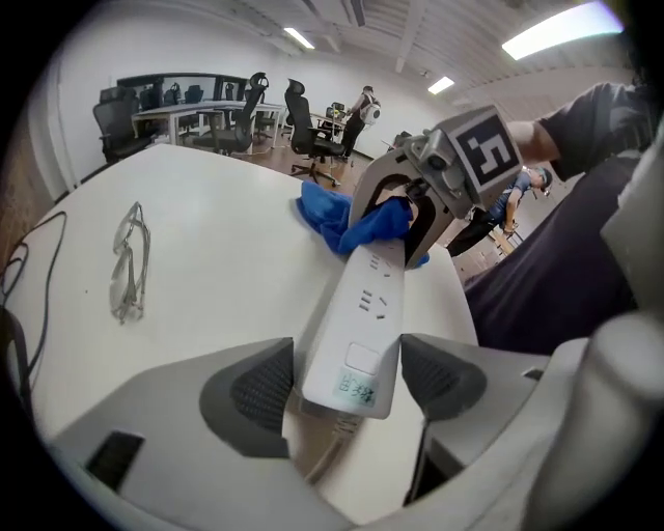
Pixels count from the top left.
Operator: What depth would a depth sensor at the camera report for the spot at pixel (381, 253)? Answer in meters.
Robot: 0.151m.
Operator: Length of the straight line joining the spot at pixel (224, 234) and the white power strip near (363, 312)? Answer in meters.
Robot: 0.154m.
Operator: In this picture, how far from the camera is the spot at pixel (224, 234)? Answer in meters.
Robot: 0.138m.
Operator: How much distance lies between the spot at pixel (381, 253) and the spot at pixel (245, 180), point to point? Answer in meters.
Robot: 0.236m.
